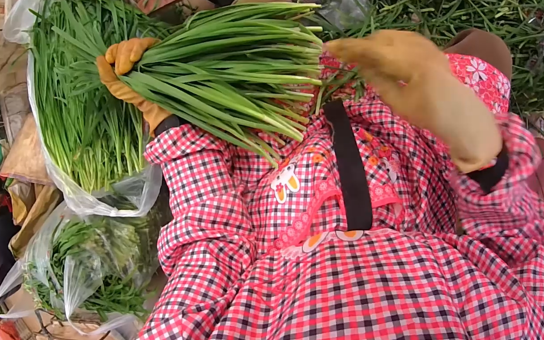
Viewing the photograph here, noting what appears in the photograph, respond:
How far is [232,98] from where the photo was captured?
0.966 ft

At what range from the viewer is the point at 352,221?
30.0 centimetres

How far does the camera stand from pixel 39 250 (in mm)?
574

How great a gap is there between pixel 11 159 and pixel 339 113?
4.117 feet

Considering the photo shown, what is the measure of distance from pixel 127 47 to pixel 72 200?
38.7 centimetres

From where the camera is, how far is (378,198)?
0.971 feet

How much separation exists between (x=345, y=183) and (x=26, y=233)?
1.179 m

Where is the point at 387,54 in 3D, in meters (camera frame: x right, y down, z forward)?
(0.096, -0.096, 0.199)

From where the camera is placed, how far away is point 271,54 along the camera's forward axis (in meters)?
0.302

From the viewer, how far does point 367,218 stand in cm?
30.0

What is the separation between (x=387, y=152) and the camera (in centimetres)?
33.8

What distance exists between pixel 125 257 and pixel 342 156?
1.703 ft

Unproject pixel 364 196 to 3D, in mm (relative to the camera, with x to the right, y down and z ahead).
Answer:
(107, 28, 304)

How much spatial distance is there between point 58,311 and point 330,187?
849 mm

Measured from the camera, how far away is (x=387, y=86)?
0.227 meters

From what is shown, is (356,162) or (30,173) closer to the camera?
(356,162)

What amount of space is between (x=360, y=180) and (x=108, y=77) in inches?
13.79

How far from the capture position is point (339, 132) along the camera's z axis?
35.4cm

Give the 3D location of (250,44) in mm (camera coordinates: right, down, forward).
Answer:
(-20, -145, 294)
